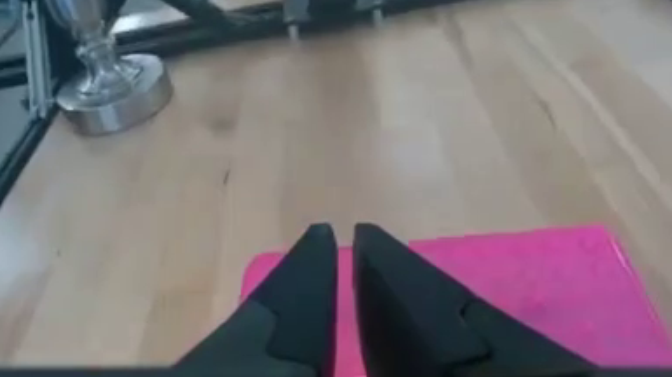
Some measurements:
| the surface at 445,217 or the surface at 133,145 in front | The surface at 445,217. |
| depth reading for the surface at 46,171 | 55 cm. |
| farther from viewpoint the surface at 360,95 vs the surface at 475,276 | The surface at 360,95. |
